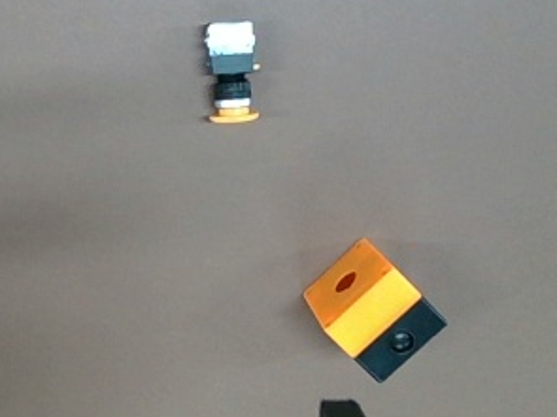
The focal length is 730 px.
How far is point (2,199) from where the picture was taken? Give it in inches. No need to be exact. 22in
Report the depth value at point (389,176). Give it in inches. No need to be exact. 25in
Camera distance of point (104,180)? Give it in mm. 579mm
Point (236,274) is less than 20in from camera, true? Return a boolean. false
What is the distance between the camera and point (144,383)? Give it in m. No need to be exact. 0.63m
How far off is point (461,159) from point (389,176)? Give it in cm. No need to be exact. 6cm
